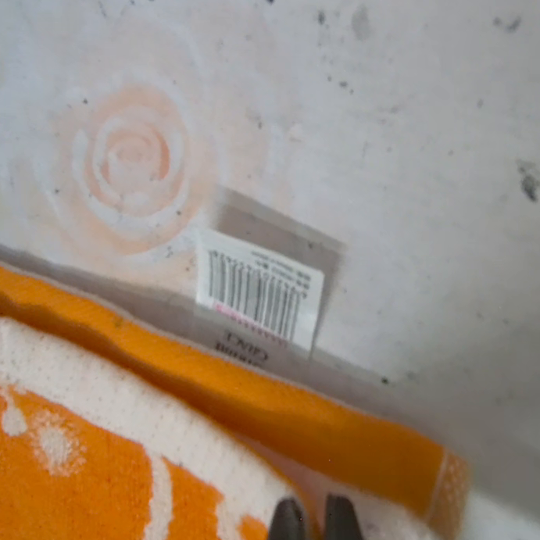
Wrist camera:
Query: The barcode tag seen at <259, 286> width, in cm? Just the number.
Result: 1.7
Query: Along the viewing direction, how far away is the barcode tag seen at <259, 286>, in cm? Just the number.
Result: 11.4
